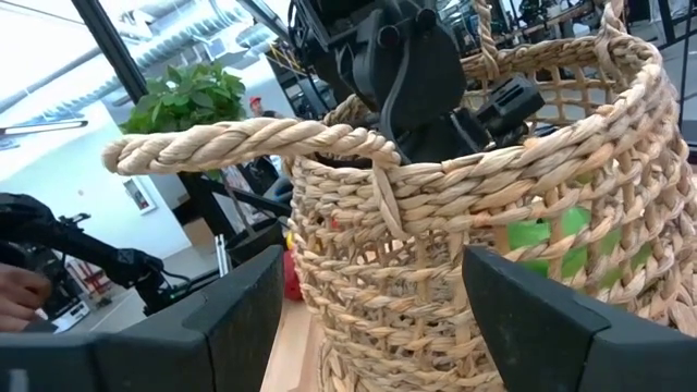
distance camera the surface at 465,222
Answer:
Somewhere near 13.5 cm.
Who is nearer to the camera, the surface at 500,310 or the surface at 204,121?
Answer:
The surface at 500,310, I think.
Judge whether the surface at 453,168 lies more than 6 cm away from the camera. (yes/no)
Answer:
Yes.
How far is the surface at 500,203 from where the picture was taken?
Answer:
It's 13.2 cm away.
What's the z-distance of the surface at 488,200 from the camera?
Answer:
It's roughly 13.2 cm from the lens.
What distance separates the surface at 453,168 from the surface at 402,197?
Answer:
Best guess: 2.3 cm.
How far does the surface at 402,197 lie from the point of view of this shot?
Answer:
Close to 14.2 cm.
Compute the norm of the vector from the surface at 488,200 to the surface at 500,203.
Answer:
Best guess: 0.4 cm.
